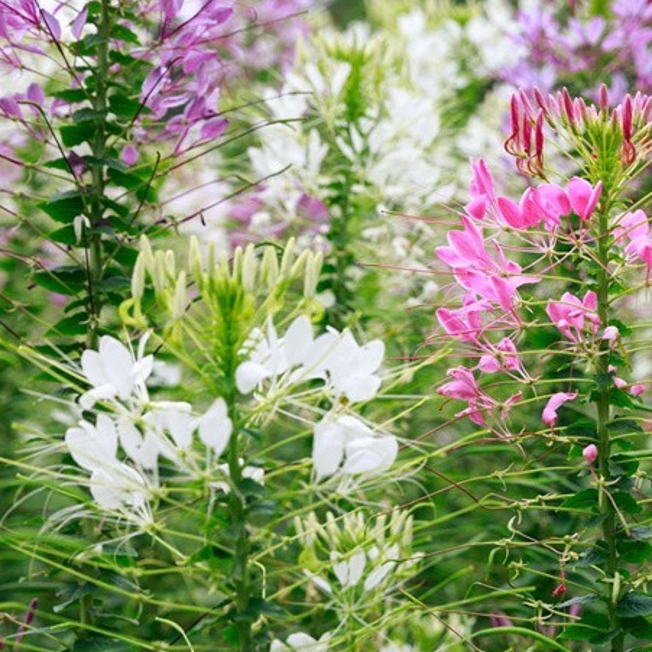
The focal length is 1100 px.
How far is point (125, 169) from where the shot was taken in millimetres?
1840

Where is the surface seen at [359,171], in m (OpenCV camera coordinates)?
(0.08, -0.37, 2.66)

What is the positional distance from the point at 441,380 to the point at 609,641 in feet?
2.41

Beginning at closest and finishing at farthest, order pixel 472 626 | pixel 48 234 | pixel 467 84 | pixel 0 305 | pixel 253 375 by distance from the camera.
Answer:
pixel 253 375 → pixel 48 234 → pixel 472 626 → pixel 0 305 → pixel 467 84

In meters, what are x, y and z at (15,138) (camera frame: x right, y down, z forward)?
(-0.82, -0.50, 2.89)

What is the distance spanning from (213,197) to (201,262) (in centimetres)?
229

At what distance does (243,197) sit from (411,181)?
52cm

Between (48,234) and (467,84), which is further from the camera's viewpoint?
(467,84)

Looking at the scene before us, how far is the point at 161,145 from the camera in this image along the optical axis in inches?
84.2

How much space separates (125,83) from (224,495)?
2.76 ft

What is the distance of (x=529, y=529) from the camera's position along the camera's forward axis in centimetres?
248

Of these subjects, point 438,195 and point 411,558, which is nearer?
point 411,558

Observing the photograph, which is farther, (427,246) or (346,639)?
(427,246)

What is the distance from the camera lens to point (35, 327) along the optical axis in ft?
10.3

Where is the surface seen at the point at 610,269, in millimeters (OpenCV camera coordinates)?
(406, -81, 1575)

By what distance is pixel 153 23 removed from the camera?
6.73 feet

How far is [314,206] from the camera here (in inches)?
107

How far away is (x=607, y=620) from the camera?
159cm

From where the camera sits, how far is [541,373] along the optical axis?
240 centimetres

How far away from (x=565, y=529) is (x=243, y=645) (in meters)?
1.05

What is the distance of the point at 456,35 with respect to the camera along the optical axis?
4376 mm

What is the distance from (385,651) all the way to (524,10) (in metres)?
2.24

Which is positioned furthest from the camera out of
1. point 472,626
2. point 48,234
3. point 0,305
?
point 0,305
